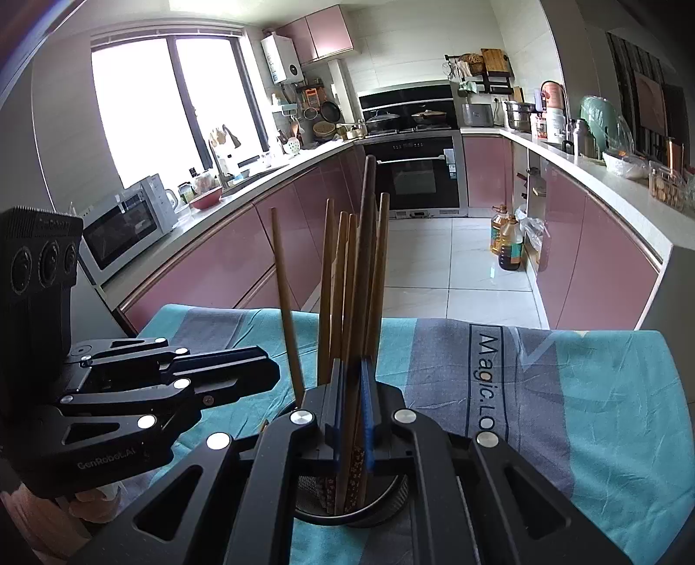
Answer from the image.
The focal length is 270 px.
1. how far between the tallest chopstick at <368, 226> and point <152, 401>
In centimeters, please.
Best guess: 12.3 cm.
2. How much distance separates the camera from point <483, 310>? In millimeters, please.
Around 1243 mm.
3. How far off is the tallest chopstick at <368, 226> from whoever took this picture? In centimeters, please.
It's 13.0 cm away.
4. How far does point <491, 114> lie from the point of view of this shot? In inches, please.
Its depth is about 59.9 in.
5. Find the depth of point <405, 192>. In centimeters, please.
211.7 cm.
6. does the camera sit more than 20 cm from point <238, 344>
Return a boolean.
true
